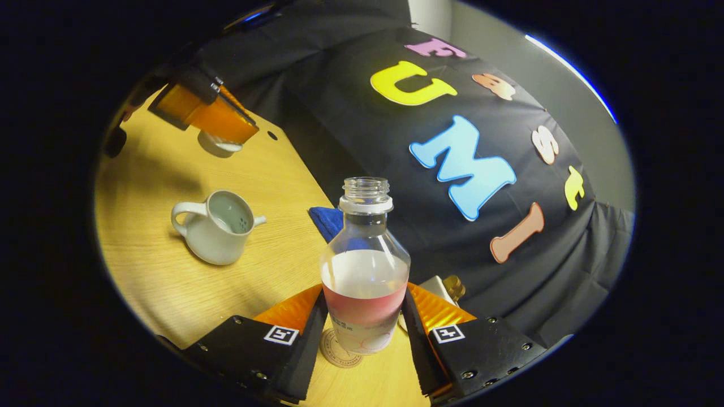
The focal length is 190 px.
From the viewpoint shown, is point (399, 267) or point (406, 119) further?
point (406, 119)

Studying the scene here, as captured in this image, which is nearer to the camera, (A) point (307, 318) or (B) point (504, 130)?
(A) point (307, 318)

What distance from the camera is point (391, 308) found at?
0.102 m

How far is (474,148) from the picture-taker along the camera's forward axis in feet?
1.658

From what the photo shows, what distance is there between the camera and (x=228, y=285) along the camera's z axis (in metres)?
0.156

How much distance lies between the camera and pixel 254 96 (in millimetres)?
502

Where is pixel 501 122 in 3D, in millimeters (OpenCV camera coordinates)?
(562, -397, 494)

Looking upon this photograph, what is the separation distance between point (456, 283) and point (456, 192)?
30.8 cm

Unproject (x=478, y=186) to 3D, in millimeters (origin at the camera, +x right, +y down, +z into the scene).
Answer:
(375, -82, 501)

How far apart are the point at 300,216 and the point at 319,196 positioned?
0.181m

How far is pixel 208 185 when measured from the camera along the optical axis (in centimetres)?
22.3

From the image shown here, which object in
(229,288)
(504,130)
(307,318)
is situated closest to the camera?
(307,318)

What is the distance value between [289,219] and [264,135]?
430mm

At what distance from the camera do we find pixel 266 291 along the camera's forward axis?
0.200 m

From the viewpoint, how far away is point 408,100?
550mm

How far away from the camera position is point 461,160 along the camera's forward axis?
51.3 cm

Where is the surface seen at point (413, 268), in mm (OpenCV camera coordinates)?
(161, 218, 540)

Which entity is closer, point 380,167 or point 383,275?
point 383,275

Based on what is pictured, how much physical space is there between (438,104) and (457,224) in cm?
49.5

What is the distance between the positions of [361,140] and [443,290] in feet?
1.866

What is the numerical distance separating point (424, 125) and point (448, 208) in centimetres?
32.5

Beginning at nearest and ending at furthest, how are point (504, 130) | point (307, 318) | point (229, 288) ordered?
point (307, 318), point (229, 288), point (504, 130)

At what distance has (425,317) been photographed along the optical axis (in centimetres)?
8.5
